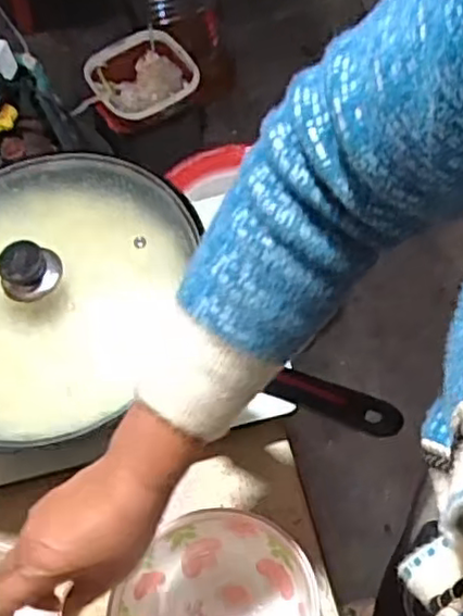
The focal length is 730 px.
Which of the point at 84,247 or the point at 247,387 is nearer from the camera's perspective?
the point at 247,387

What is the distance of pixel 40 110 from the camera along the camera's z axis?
4.126 ft

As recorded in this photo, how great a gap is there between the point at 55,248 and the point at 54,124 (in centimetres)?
59.5

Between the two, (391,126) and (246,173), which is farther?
(246,173)

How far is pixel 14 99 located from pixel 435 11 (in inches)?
40.47

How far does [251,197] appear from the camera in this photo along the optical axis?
0.423 meters

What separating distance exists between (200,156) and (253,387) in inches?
40.78

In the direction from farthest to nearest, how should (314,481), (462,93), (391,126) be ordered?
(314,481), (391,126), (462,93)

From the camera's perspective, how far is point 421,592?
14.77 inches

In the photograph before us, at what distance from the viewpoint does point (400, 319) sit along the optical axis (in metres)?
1.551

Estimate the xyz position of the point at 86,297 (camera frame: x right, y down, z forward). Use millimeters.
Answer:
(-133, -8, 688)

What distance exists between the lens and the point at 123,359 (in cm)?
65.6

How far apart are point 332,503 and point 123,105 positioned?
998 millimetres

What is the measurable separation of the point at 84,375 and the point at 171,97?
117.3cm

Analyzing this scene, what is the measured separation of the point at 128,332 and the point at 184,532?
186 mm

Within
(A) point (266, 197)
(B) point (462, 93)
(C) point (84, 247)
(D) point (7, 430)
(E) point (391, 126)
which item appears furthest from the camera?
(C) point (84, 247)

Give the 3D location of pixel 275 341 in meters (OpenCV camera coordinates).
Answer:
(0.027, 0.021, 0.441)

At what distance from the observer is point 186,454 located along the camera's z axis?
0.453m

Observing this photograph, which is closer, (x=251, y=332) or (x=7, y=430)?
(x=251, y=332)

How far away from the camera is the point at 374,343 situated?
1565 millimetres

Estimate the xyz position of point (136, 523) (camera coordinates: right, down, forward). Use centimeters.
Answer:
(-6.1, 13.8, 45.7)

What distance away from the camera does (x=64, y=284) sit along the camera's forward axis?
67.9 cm

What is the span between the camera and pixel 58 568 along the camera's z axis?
45.0cm
